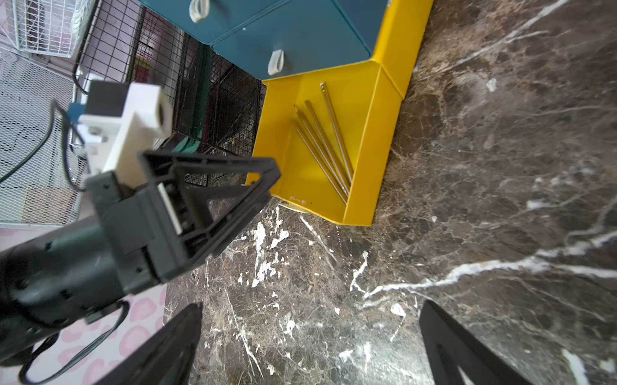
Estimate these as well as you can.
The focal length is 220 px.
Question: In this image, how far are the gripper's fingertips from the yellow lowest drawer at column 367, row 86 in centimetres? Leave out the unit.
Answer: 26

